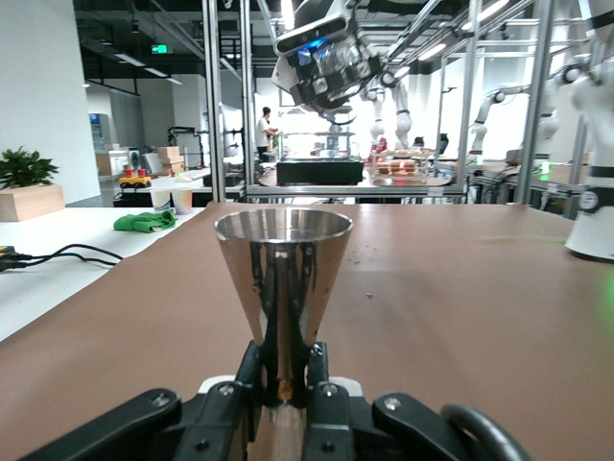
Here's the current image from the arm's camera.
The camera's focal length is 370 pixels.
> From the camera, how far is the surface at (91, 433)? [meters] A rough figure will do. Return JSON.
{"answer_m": 0.10}
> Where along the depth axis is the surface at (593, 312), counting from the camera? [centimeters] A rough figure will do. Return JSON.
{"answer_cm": 53}
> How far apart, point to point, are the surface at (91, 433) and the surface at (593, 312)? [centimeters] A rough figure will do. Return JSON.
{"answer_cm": 64}
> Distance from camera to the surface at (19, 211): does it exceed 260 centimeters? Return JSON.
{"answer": false}
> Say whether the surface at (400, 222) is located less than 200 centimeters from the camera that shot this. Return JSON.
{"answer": true}
